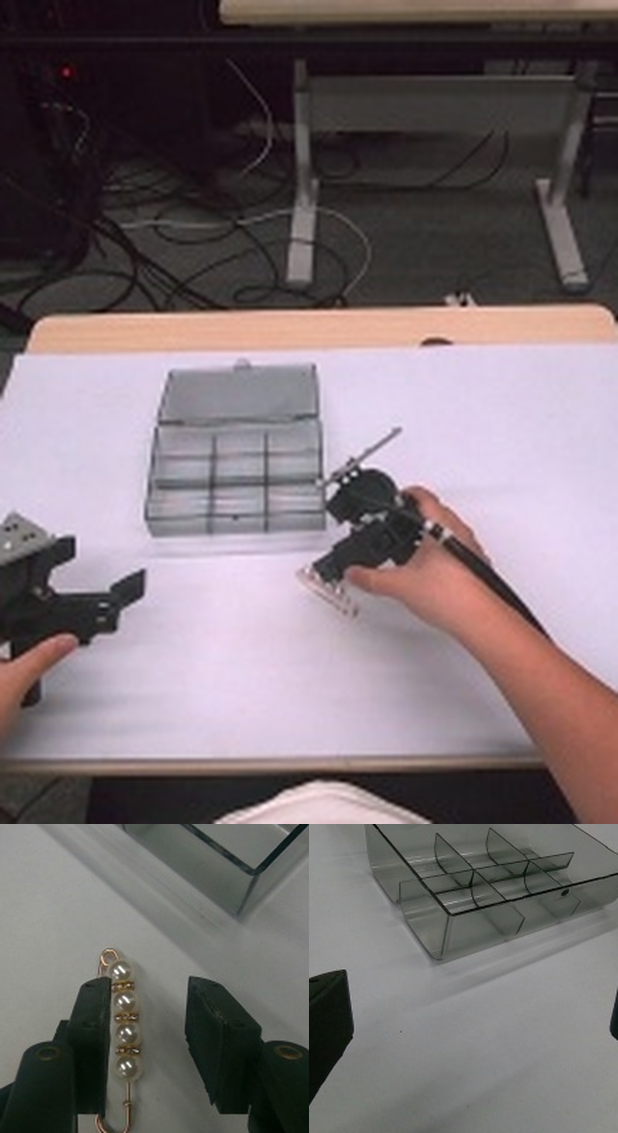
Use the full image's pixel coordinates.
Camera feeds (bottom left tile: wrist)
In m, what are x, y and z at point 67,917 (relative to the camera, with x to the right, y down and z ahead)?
(-0.041, -0.029, 0.144)

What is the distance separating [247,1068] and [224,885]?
63 mm

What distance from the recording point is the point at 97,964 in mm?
138

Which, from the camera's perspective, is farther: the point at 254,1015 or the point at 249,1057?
the point at 254,1015

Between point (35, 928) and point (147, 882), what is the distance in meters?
0.057

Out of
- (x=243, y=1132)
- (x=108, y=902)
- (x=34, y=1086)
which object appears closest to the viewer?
(x=34, y=1086)

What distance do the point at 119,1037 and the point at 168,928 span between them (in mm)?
51

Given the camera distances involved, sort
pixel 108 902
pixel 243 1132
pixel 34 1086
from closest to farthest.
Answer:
pixel 34 1086
pixel 243 1132
pixel 108 902

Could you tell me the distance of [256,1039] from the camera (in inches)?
2.86

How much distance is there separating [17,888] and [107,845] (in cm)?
4.9

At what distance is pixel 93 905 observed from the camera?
0.473 ft

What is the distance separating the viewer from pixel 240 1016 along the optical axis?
0.078m

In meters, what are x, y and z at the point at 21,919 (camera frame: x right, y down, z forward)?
(-0.064, -0.028, 0.146)

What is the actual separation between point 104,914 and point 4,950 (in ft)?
0.166

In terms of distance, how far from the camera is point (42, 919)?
0.475 feet

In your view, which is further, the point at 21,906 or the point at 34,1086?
the point at 21,906

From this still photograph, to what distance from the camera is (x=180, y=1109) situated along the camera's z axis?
0.404 ft

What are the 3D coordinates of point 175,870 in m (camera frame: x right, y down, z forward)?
(0.009, -0.046, 0.136)

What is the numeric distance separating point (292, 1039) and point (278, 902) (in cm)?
5.6

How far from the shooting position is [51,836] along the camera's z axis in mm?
154

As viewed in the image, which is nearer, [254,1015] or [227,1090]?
[227,1090]

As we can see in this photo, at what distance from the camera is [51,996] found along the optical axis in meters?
0.136

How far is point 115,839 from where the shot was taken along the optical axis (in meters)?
0.150
